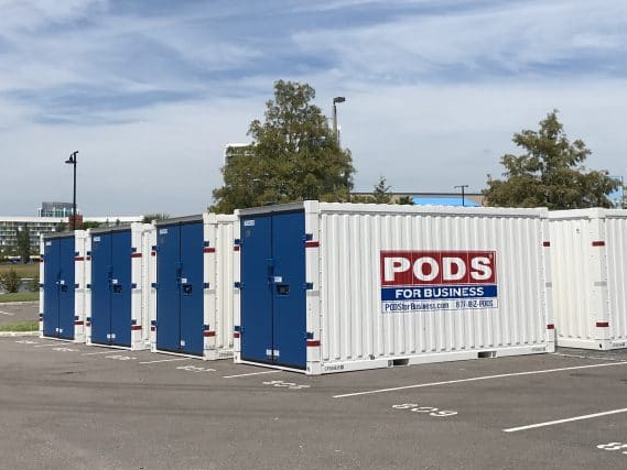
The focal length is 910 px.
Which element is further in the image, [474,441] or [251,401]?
[251,401]

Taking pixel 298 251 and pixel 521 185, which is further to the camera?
pixel 521 185

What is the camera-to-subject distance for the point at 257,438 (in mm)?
9190

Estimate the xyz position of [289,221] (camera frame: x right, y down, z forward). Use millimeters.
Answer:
(-392, -220, 14914)

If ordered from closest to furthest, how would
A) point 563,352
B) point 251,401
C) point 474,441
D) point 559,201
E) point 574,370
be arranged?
1. point 474,441
2. point 251,401
3. point 574,370
4. point 563,352
5. point 559,201

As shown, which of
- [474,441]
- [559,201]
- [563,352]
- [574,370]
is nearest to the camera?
[474,441]

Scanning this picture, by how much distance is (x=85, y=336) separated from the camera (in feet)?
70.0

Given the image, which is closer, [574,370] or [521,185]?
[574,370]

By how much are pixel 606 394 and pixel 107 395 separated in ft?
21.5

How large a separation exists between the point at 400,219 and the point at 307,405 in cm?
506

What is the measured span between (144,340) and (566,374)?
9.31 meters

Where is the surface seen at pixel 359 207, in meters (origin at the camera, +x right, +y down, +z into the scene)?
(0.77, -0.46, 14.99)

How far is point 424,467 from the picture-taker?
306 inches

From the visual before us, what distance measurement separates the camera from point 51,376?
14.8 meters

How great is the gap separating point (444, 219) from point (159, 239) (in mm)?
6112

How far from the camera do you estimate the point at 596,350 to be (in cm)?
1694

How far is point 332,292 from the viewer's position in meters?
14.6

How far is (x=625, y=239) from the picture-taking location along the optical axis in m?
17.3

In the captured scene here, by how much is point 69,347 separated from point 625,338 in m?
11.7

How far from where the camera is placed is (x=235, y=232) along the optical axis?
1638 centimetres

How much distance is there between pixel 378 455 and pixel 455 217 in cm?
831

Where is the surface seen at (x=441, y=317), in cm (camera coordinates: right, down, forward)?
(220, 141, 1567)

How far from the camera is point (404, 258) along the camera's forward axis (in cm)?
1536
